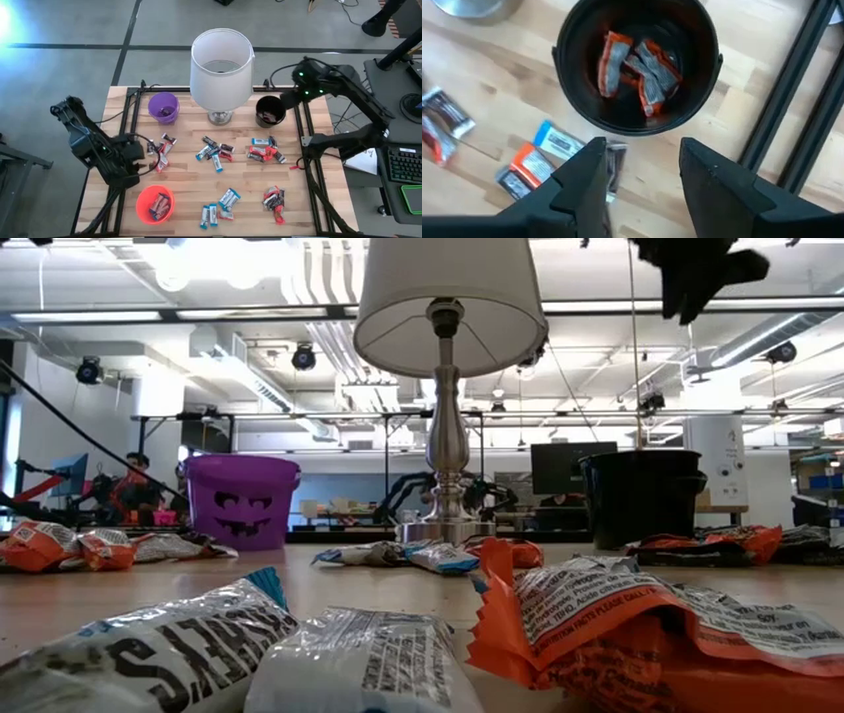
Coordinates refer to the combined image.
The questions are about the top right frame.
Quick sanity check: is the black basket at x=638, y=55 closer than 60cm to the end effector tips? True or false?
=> True.
